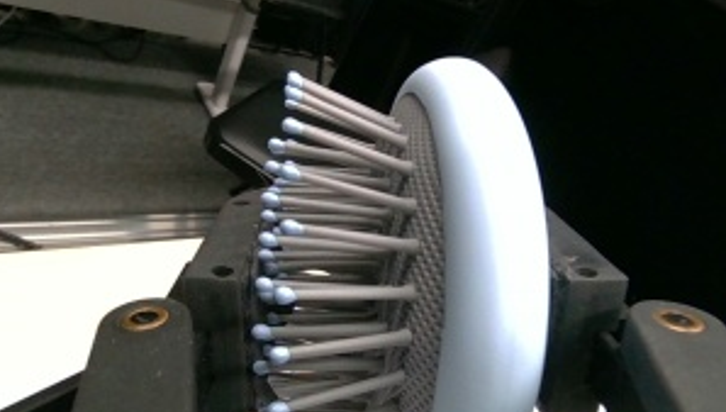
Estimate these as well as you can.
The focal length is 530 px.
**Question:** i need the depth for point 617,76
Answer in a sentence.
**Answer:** Point 617,76 is at a depth of 1110 mm.

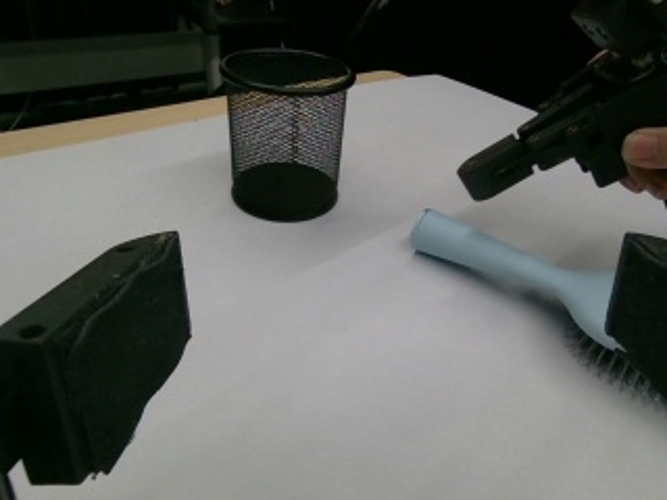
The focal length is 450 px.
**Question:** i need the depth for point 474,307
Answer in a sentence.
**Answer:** Point 474,307 is at a depth of 279 mm.

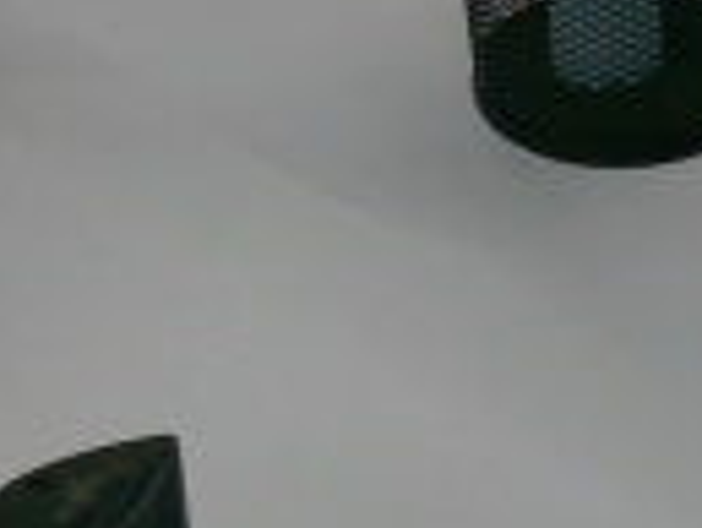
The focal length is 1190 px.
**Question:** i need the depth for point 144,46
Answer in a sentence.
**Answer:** Point 144,46 is at a depth of 383 mm.

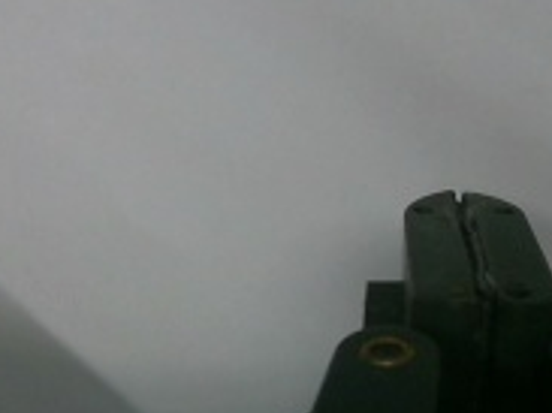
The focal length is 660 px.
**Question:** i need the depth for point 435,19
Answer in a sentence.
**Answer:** Point 435,19 is at a depth of 126 mm.

